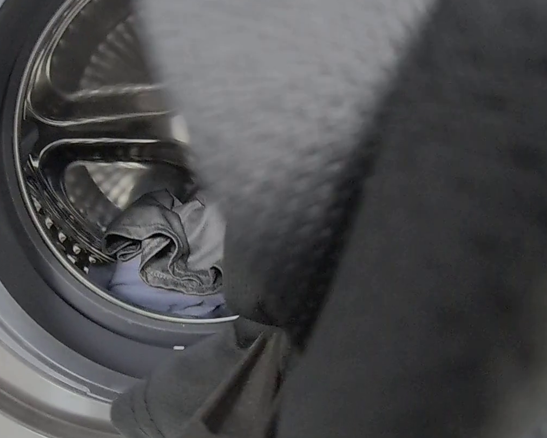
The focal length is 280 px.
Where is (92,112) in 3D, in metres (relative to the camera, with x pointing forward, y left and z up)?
(0.331, 0.250, 0.136)

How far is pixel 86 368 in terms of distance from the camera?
15.1 centimetres

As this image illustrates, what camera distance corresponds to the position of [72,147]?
0.344 m

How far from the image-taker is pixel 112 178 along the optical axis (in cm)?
39.3

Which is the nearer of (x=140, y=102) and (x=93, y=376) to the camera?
(x=93, y=376)

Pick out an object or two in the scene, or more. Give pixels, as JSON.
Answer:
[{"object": "garment", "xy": [479, 203]}]

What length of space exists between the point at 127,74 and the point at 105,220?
0.224 meters

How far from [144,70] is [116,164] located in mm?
141

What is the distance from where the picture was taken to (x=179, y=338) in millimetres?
227

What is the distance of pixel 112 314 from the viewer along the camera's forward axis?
206mm

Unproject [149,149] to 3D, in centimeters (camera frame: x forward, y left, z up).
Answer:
(37.7, 17.8, 9.4)

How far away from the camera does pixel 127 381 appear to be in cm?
16.5

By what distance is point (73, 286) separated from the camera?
7.44 inches

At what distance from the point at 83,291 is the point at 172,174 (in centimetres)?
25.5

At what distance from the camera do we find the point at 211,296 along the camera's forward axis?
26.1 centimetres
